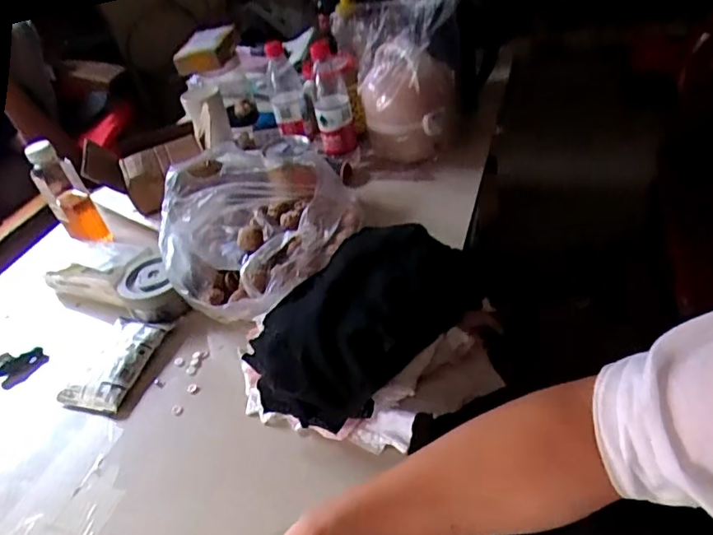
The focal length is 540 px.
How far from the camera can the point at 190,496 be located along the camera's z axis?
1.804 feet

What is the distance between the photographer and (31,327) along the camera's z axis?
2.602 ft

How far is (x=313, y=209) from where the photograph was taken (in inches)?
28.91

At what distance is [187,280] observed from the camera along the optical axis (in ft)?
2.202

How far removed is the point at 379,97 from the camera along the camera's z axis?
91.0cm

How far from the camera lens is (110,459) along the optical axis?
1.960 feet

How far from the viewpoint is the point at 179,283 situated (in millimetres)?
671

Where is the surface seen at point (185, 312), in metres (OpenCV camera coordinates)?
(-0.230, 0.061, 0.734)

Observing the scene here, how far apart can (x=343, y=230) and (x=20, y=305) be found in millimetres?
508

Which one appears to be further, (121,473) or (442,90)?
(442,90)

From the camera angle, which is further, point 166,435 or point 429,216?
point 429,216

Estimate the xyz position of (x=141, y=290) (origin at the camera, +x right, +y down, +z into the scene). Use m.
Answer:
(-0.293, 0.032, 0.740)

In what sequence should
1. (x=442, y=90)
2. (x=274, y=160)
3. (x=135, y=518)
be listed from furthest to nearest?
(x=442, y=90) → (x=274, y=160) → (x=135, y=518)

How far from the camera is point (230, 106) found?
1157 millimetres

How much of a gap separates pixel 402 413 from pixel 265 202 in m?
0.434

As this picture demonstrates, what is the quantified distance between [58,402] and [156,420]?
13.8 centimetres

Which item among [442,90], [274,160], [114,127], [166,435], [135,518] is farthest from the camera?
[114,127]

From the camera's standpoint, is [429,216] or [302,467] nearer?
[302,467]

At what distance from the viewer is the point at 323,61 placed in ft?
2.829

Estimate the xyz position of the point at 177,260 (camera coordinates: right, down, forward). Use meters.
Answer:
(-0.234, -0.009, 0.710)

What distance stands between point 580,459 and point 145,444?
1.528 feet

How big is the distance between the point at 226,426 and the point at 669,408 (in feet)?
1.476

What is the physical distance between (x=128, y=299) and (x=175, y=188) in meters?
0.162
